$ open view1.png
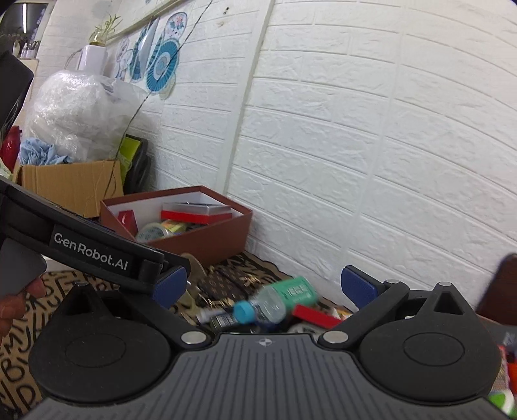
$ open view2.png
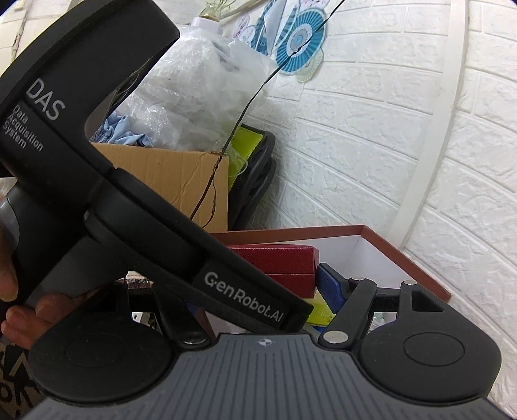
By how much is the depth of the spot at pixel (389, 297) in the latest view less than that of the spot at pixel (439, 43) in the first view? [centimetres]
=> 20.0 centimetres
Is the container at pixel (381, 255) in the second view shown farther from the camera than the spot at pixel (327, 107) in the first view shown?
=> no
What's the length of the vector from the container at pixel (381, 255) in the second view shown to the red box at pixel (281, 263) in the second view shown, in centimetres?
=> roughly 25.2 centimetres
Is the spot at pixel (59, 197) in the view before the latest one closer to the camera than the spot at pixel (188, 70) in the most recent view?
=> no
